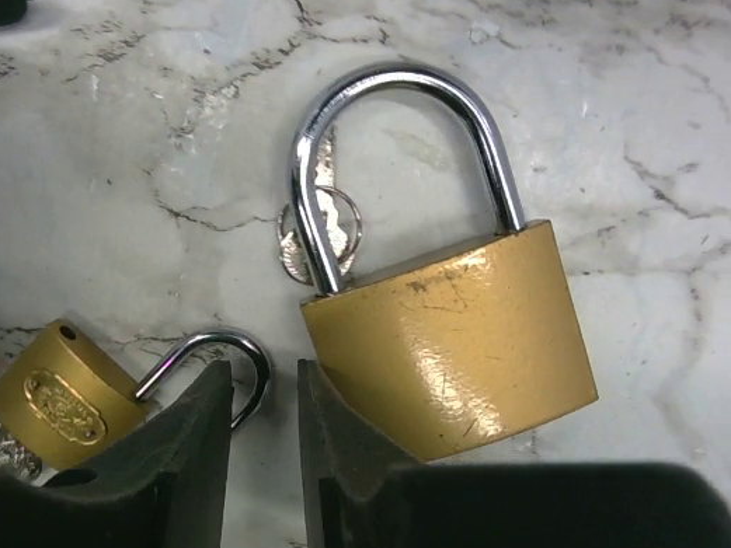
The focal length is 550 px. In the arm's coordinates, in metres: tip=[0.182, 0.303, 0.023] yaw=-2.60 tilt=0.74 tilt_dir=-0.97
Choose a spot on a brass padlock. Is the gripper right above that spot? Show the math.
Brass padlock: at (453, 348)
Going straight down, the gripper lands at: (267, 368)
Offset right in the image ≈ 0.048 m
Offset up in the image ≈ 0.010 m
Image right, in the arm's axes = (cos(yaw), sin(yaw)) = (cos(-2.60), sin(-2.60)) = (-0.857, -0.516)
Image up, in the arm's axes = (-sin(yaw), cos(yaw)) = (0.516, -0.857)
Move = offset right * image right + offset up * image up = 0.048 * (-0.857, -0.516) + 0.010 * (0.516, -0.857) = (-0.036, -0.033) m
Goal = tip + move = (0.182, 0.303) + (-0.036, -0.033) = (0.146, 0.270) m
Length of the move = sqrt((-0.036)^2 + (-0.033)^2) = 0.049 m
Lined up (within 0.02 m)? 0.049 >= 0.02, so no
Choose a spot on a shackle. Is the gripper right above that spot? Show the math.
Shackle: at (369, 79)
Going straight down, the gripper lands at: (267, 368)
Offset right in the image ≈ 0.028 m
Offset up in the image ≈ 0.077 m
Image right, in the arm's axes = (cos(yaw), sin(yaw)) = (cos(-2.60), sin(-2.60)) = (-0.857, -0.516)
Image up, in the arm's axes = (-sin(yaw), cos(yaw)) = (0.516, -0.857)
Move = offset right * image right + offset up * image up = 0.028 * (-0.857, -0.516) + 0.077 * (0.516, -0.857) = (0.016, -0.080) m
Goal = tip + move = (0.182, 0.303) + (0.016, -0.080) = (0.198, 0.223) m
Length of the move = sqrt(0.016^2 + (-0.080)^2) = 0.082 m
Lined up (within 0.02 m)? 0.082 >= 0.02, so no
